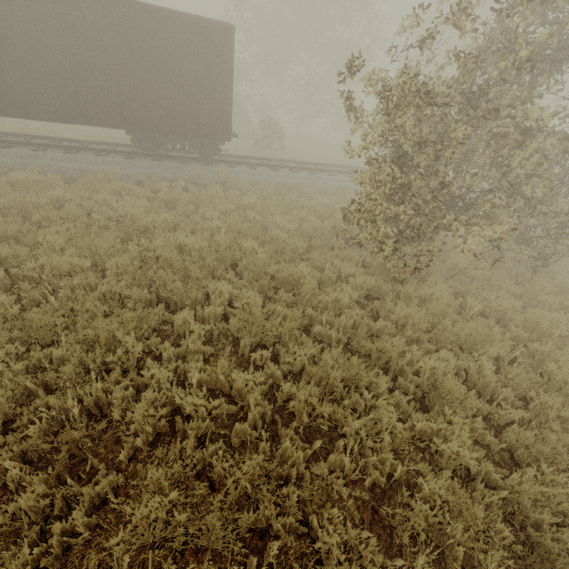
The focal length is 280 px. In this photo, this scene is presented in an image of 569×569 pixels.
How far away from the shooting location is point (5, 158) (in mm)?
9945

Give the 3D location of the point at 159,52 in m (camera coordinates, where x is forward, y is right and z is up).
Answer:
(9.79, -4.30, 8.00)

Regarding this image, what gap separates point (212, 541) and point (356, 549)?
133 centimetres

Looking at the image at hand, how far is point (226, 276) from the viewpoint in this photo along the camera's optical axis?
6.29 meters

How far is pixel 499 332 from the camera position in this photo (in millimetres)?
5578

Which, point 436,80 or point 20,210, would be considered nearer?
point 436,80

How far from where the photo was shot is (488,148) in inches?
233

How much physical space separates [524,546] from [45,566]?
4.64m

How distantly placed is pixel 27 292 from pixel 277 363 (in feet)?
14.8

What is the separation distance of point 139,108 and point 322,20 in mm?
18915

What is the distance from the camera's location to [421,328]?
17.2ft

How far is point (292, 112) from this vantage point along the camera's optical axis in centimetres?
3203

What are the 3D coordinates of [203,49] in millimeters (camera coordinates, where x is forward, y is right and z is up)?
(10070, -2879, 8324)

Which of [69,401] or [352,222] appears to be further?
[352,222]

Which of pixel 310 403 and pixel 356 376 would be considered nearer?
pixel 310 403

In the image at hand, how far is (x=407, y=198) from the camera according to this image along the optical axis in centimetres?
609

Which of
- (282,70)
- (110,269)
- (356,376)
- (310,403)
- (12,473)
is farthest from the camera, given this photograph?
(282,70)

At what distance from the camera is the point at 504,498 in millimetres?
3398

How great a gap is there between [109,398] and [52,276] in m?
3.50

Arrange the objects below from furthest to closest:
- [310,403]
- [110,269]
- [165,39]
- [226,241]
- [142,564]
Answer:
[165,39]
[226,241]
[110,269]
[310,403]
[142,564]

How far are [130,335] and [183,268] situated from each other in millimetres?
2062

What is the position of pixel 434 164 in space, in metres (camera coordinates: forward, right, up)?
(5.58, 2.94, 2.34)

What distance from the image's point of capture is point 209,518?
95.5 inches
